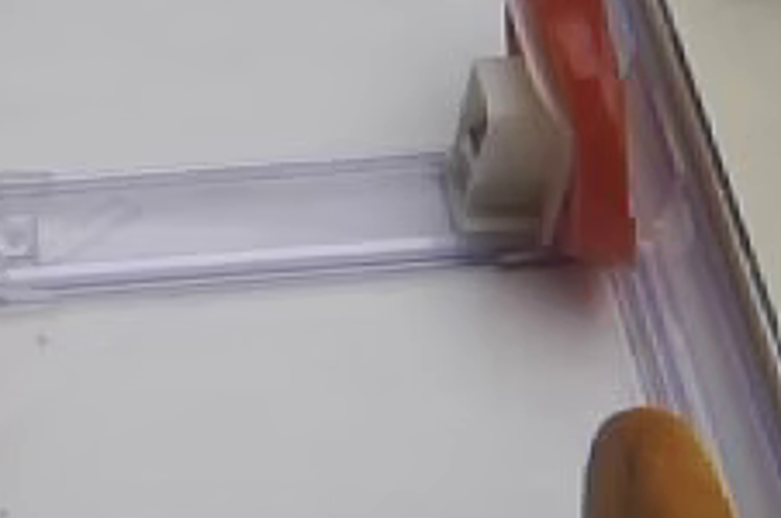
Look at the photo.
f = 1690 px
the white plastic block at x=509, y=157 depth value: 38 cm
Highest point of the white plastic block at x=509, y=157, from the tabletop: 4 cm
